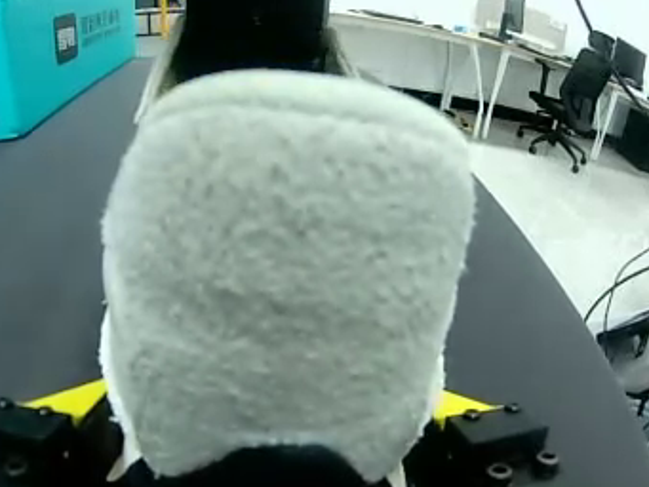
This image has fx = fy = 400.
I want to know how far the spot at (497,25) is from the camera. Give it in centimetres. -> Around 280.6 cm.
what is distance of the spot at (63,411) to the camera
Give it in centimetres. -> Maybe 7.0 cm.
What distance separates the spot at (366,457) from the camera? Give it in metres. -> I'd say 0.065 m.
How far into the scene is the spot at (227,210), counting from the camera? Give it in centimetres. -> Somewhere near 5.2 cm.
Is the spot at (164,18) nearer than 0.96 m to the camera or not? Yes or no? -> no
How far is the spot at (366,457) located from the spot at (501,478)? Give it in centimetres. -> Around 2.8 cm.
